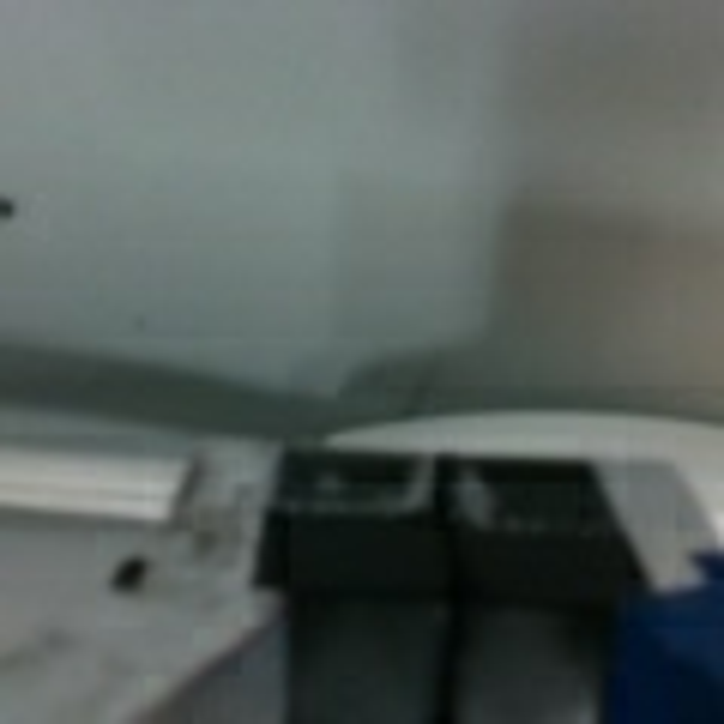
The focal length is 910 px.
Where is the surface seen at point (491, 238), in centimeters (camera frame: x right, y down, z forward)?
(1.0, -1.5, 9.1)

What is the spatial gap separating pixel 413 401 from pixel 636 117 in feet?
0.118

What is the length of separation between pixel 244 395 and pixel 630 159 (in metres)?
0.047

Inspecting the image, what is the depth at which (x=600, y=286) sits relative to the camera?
9.3 cm

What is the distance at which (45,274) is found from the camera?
96mm

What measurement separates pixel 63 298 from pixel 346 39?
0.131 ft

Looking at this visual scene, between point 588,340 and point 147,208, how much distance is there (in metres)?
0.047

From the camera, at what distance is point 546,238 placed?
9.1 cm

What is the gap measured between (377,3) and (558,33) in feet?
0.055

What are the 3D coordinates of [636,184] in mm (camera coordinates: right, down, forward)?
(24, -20, 89)

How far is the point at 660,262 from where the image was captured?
0.091 metres

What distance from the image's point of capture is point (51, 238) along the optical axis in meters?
0.095

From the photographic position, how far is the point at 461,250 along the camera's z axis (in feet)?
0.302

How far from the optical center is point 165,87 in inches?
3.46

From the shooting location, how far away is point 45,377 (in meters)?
0.101

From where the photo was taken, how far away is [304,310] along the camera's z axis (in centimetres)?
9.6

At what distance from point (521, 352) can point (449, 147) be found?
2.2 cm

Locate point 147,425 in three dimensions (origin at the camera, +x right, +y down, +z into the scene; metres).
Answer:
(-0.027, 0.004, 0.102)
